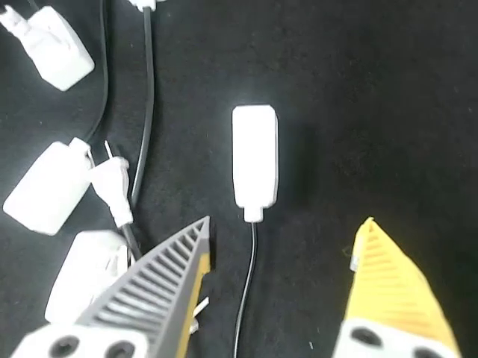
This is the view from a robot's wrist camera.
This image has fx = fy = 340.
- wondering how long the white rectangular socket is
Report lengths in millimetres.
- Maybe 58mm.
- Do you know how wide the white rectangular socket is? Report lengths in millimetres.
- Something like 22mm.
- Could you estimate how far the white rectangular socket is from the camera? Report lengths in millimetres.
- 167mm from the camera.
